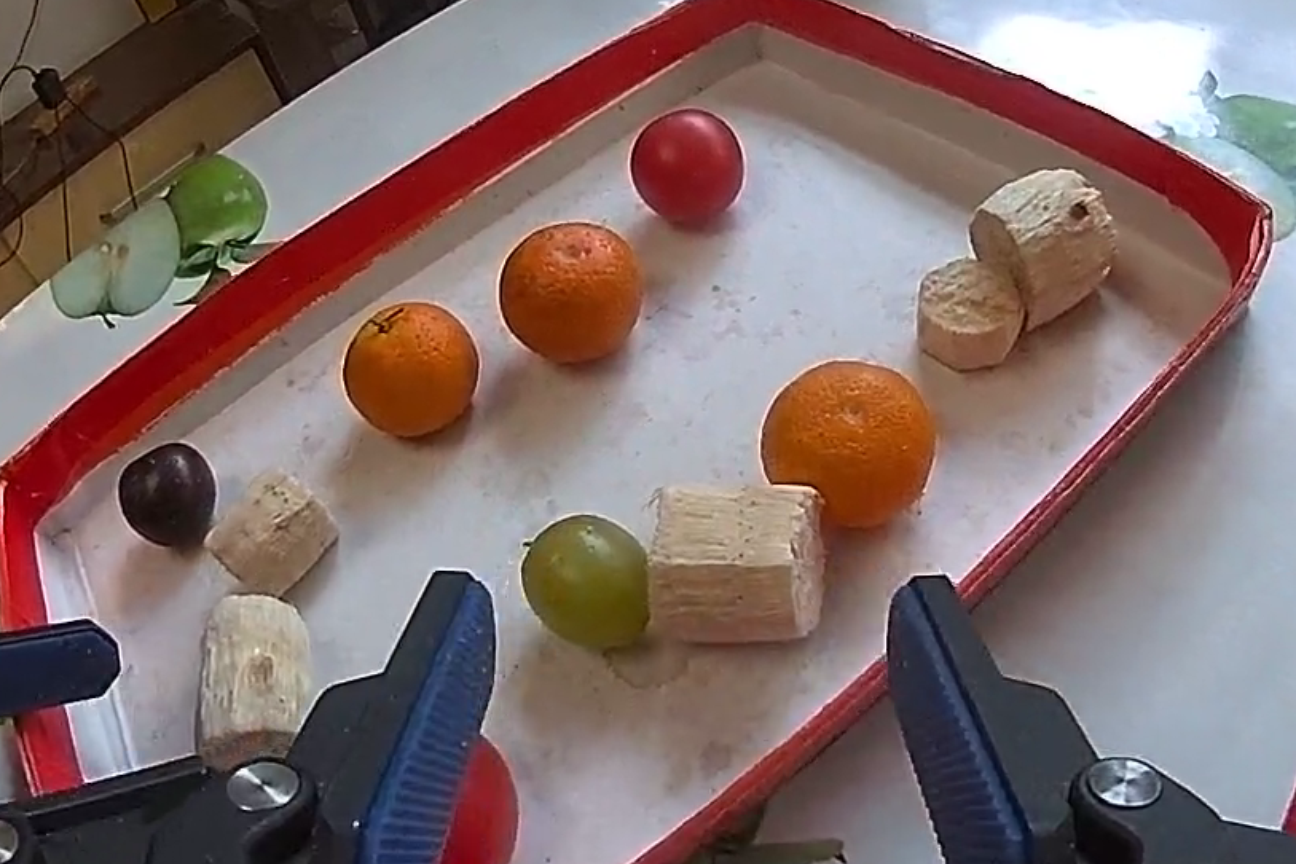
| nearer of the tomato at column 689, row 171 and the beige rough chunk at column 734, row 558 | the beige rough chunk |
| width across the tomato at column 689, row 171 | 3.2 cm |
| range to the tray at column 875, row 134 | 29.3 cm |
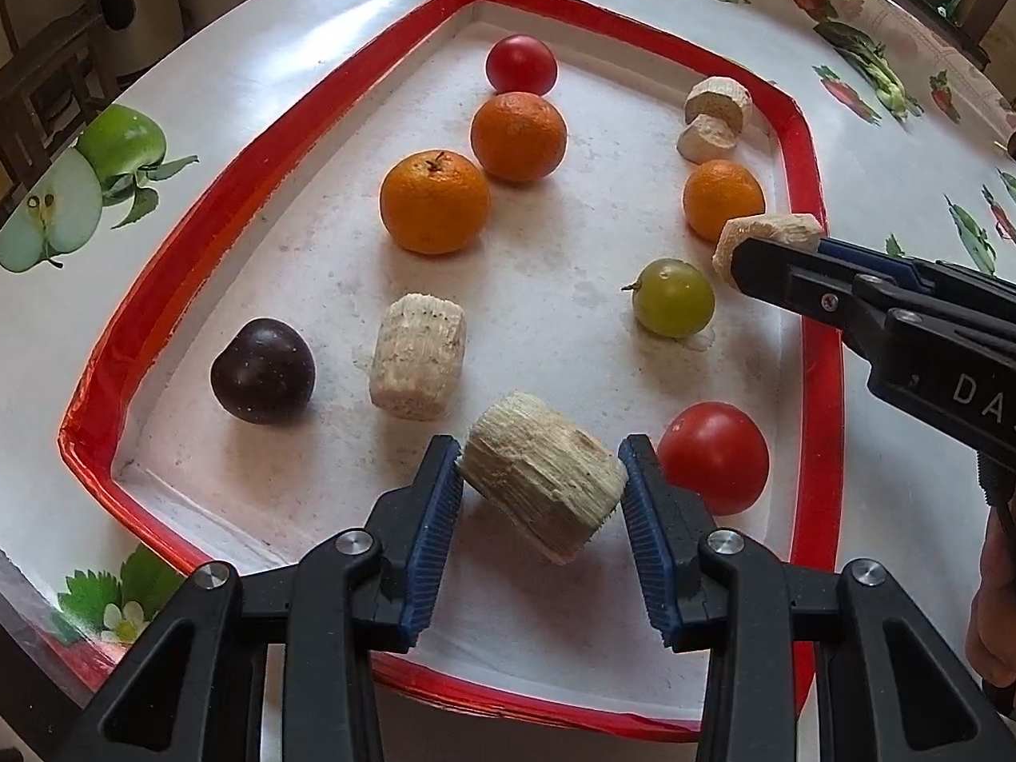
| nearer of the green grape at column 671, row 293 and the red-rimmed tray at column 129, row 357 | the red-rimmed tray |
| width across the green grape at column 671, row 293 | 2.8 cm |
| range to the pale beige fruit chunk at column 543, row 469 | 10.4 cm |
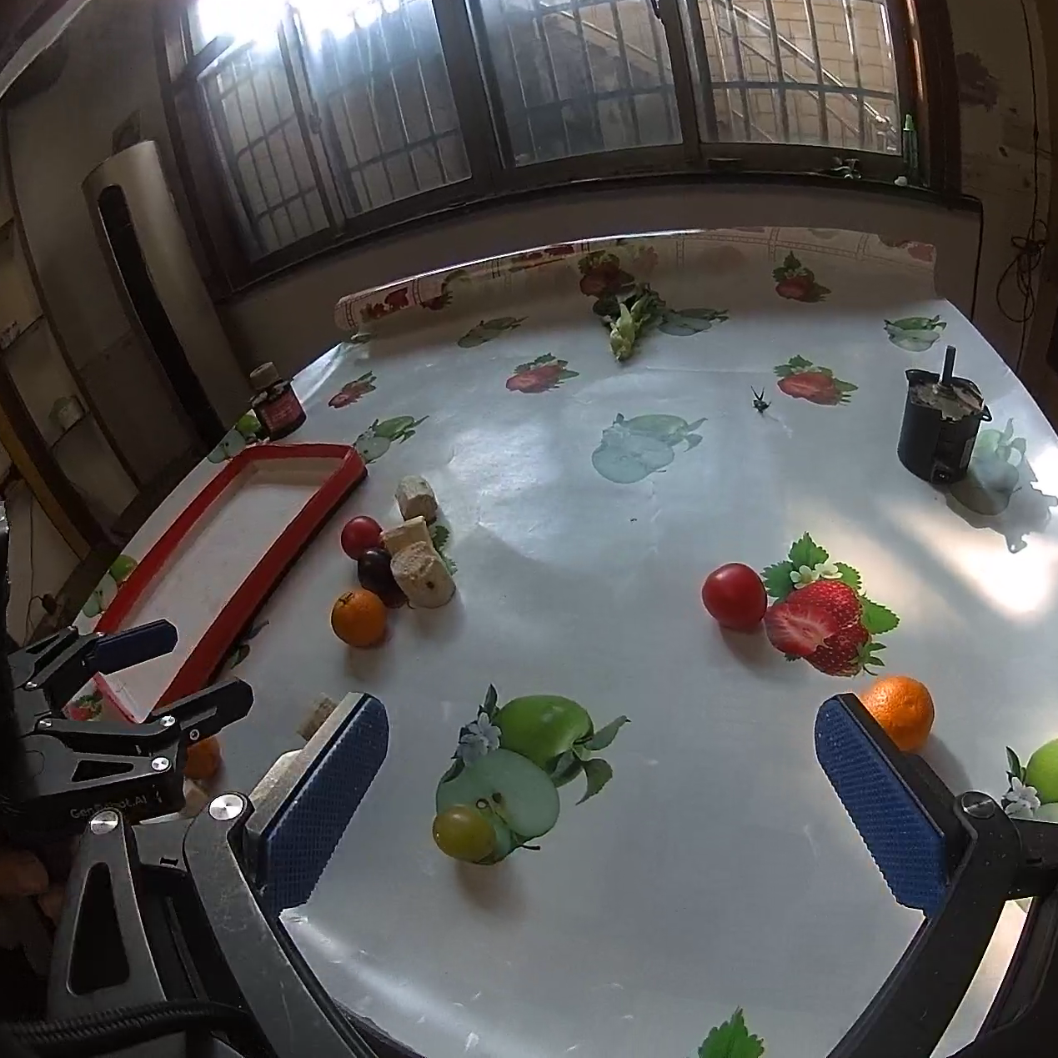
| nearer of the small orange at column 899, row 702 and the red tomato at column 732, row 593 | the small orange |
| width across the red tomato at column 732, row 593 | 3.2 cm |
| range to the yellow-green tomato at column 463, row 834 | 18.4 cm |
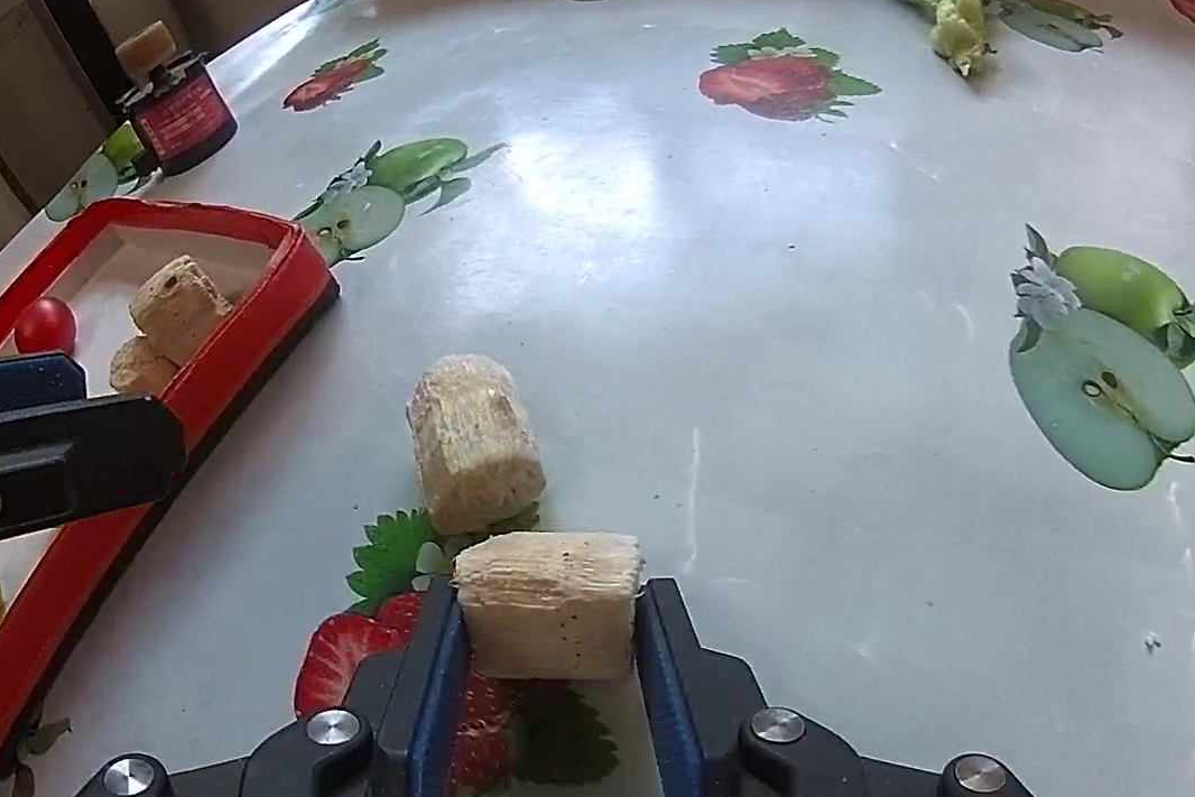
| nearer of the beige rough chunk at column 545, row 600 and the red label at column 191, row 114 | the beige rough chunk |
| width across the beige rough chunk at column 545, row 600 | 2.7 cm |
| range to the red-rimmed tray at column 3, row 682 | 13.8 cm |
